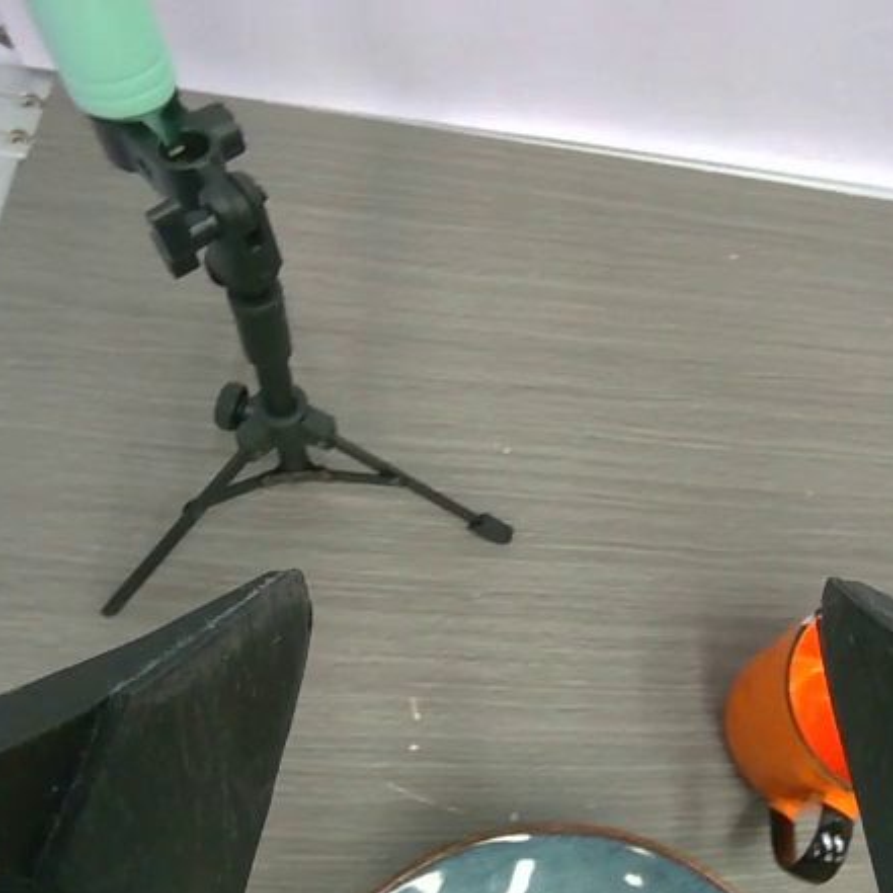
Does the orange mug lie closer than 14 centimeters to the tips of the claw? Nope
